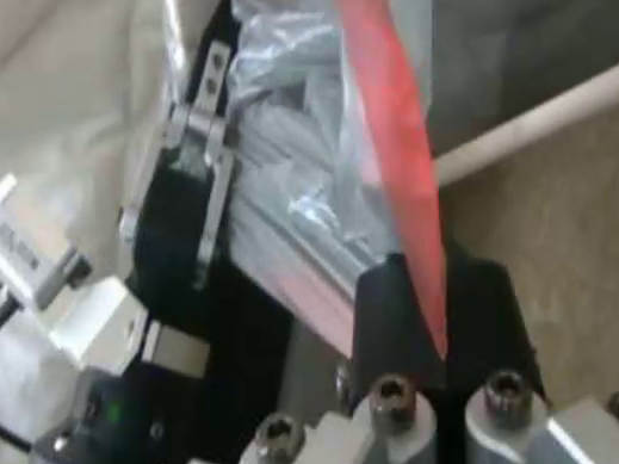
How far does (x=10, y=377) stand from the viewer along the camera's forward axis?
43.0 cm

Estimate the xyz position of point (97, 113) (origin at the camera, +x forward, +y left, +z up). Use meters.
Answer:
(0.453, 0.155, 0.067)

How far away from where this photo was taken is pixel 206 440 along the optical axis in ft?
0.88

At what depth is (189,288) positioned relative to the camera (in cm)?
24.7

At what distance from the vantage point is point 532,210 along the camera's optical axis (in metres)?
0.61

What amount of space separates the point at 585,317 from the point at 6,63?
51.2 centimetres

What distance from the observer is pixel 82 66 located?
0.45 meters

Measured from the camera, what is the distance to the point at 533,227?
60.9cm

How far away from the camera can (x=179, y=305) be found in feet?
0.82

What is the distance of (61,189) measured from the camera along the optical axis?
0.44m

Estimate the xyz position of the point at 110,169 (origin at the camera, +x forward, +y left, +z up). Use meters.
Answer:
(0.455, 0.146, 0.036)

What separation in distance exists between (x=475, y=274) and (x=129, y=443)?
16.1 cm

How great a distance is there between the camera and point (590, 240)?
1.799 feet

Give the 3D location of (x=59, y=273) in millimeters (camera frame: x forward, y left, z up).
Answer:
(237, 94, -12)
